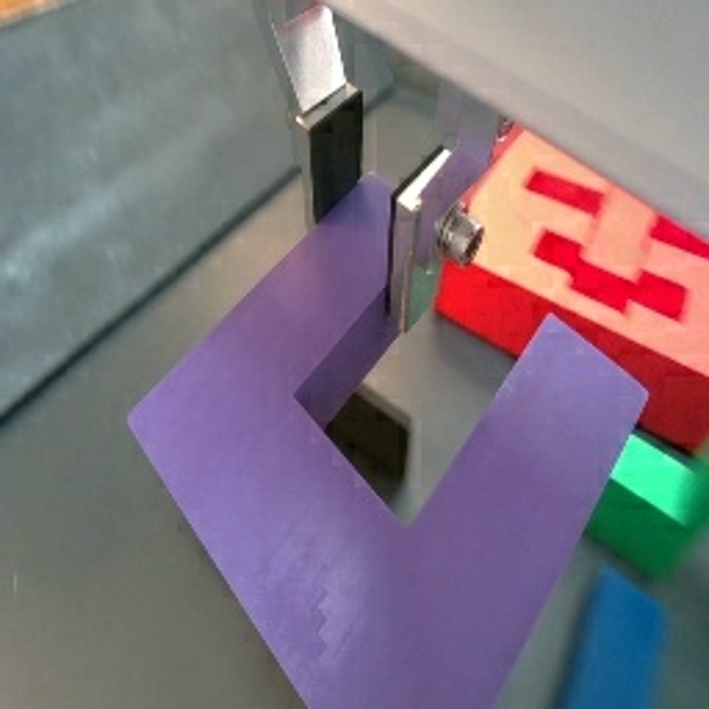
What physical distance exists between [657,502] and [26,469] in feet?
1.327

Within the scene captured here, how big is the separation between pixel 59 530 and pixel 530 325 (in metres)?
0.345

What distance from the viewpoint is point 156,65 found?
0.433 meters

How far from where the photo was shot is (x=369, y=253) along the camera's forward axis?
0.481 feet

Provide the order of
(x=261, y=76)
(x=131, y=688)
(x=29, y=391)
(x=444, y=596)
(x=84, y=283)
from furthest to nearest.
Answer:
(x=261, y=76)
(x=84, y=283)
(x=29, y=391)
(x=131, y=688)
(x=444, y=596)

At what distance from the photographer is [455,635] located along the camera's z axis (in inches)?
3.89

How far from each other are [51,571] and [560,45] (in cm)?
32.7

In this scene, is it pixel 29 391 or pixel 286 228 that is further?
pixel 286 228

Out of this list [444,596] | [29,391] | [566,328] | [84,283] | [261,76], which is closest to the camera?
[444,596]

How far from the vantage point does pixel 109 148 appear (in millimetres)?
396

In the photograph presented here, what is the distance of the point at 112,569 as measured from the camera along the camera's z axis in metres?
0.267

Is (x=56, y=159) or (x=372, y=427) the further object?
(x=56, y=159)

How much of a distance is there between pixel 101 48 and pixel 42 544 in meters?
0.338

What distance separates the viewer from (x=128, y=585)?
261 mm

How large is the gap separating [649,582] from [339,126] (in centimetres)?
26.4

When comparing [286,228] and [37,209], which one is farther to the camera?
[286,228]

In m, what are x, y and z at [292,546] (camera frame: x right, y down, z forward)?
(-0.014, 0.036, 0.109)

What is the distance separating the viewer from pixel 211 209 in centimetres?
44.1

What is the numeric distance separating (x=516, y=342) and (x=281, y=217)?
260 mm

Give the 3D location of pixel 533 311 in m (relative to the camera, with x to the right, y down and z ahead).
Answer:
(0.137, -0.023, 0.316)

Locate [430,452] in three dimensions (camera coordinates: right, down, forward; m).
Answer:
(0.059, 0.052, 0.305)

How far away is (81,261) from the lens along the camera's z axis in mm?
368

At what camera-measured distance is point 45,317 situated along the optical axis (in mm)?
348
